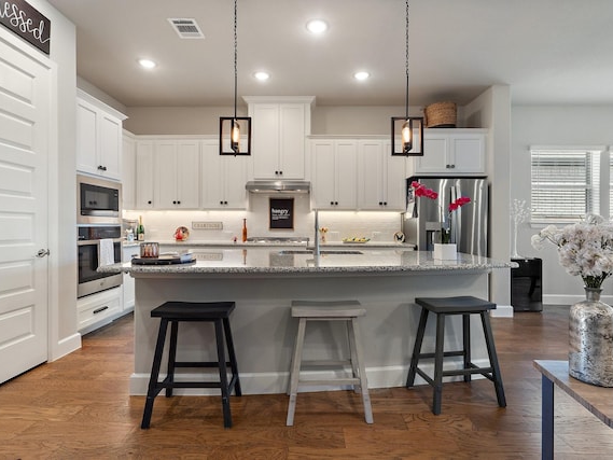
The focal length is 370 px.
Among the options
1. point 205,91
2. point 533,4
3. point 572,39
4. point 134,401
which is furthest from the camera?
point 205,91

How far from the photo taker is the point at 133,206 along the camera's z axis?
510 centimetres

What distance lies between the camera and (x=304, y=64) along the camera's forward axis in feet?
13.4

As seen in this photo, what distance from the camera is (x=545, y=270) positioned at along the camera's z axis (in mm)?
5518

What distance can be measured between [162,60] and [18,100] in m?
1.71

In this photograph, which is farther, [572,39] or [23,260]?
[572,39]

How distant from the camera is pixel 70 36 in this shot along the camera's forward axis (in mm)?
3241

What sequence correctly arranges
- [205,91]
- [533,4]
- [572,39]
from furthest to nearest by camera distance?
[205,91], [572,39], [533,4]

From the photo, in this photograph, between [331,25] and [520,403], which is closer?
[520,403]

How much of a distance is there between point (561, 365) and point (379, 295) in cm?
126

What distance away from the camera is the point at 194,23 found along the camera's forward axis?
326 centimetres

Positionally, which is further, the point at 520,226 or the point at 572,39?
the point at 520,226

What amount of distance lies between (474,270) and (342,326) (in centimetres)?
105

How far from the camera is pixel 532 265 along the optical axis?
500 centimetres

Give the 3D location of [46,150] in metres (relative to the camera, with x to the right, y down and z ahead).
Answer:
(-2.09, -0.64, 2.92)

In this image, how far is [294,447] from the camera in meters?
1.89

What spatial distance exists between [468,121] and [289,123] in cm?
262

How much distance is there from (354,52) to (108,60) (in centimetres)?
268

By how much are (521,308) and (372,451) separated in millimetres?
4047

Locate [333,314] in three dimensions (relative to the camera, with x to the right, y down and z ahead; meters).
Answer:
(0.15, 0.48, 2.12)

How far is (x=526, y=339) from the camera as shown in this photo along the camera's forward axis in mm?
3787

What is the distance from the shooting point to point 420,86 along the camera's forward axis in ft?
15.6

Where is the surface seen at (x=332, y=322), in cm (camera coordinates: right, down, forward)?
(17, 63, 252)
